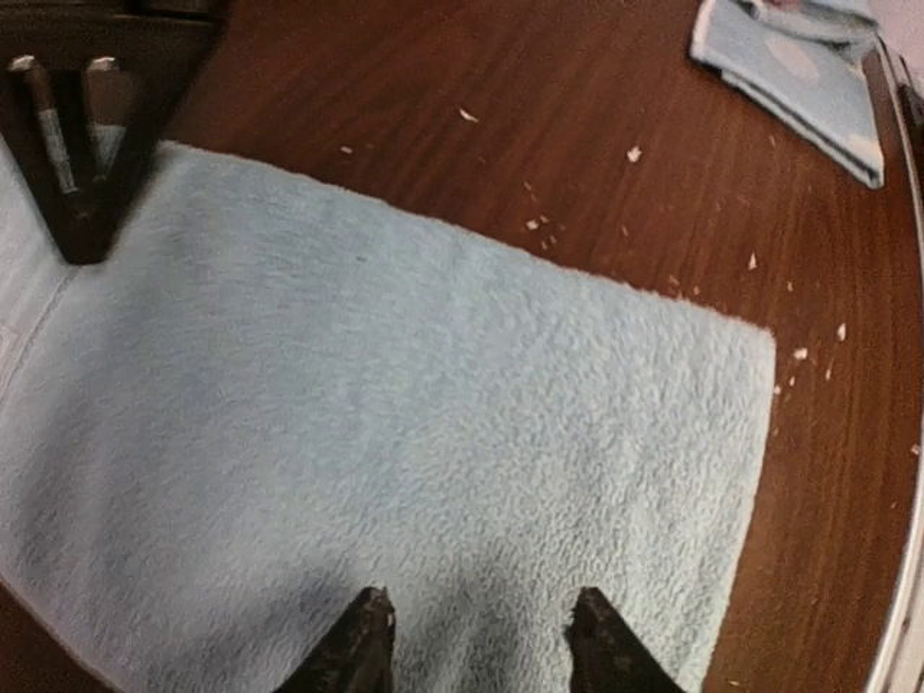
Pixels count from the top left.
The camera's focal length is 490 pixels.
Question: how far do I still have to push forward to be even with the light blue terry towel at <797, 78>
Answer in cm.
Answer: 21 cm or so.

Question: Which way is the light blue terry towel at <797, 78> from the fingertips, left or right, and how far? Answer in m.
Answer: Just about 0.20 m right.

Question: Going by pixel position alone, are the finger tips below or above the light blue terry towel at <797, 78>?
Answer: The finger tips appear below the light blue terry towel at <797, 78> in the photo.

